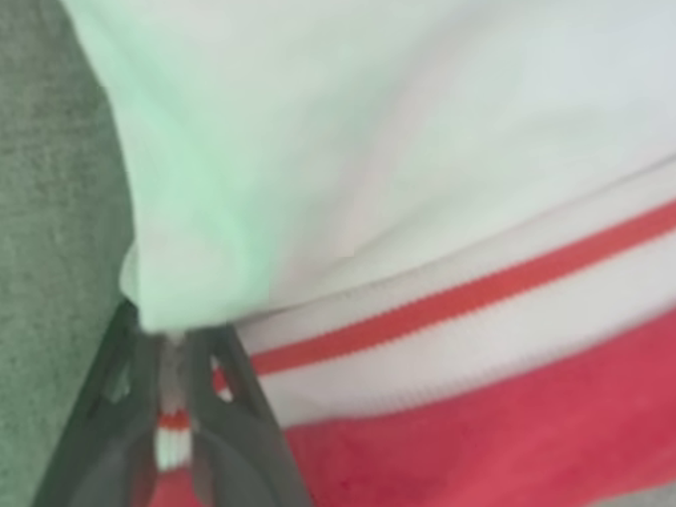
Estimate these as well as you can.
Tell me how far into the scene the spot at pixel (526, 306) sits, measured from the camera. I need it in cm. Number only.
11.8
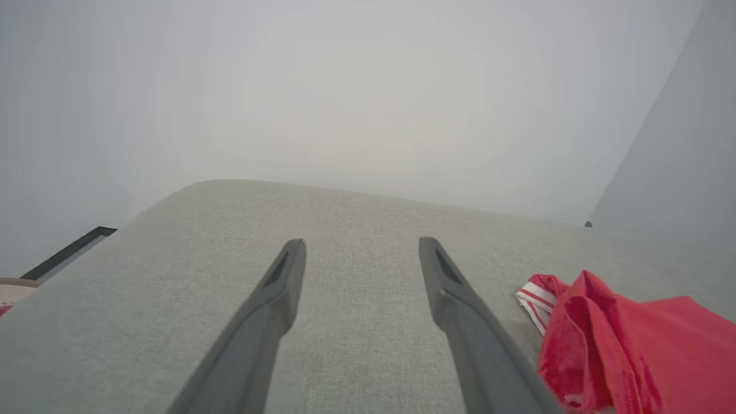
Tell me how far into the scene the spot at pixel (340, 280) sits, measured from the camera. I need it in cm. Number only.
28.4
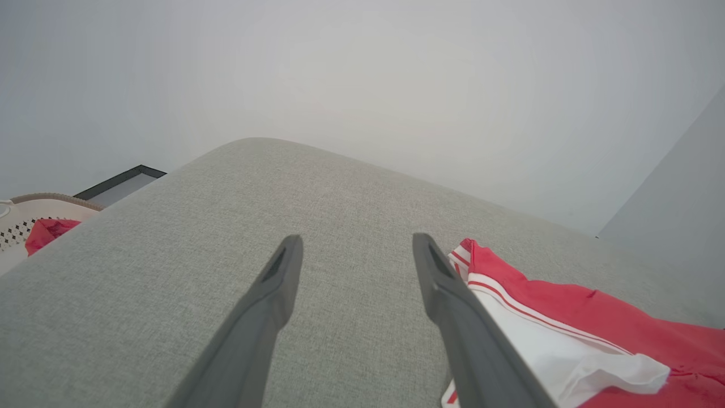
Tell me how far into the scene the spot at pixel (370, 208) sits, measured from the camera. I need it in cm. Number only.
36.1
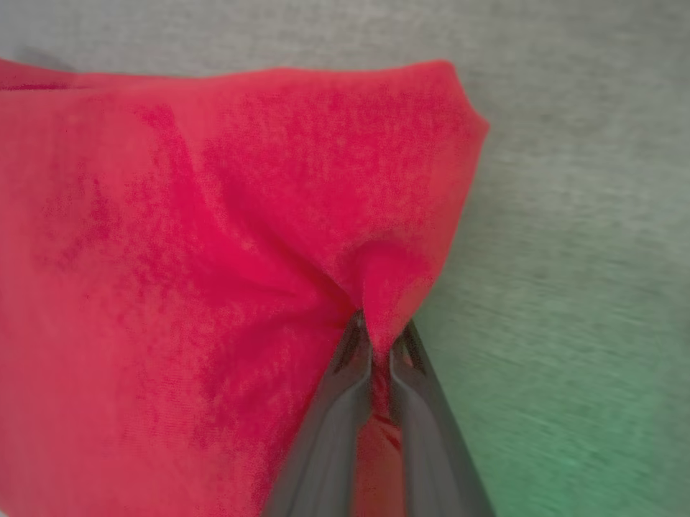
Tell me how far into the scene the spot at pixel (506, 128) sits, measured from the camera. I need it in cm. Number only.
8.5
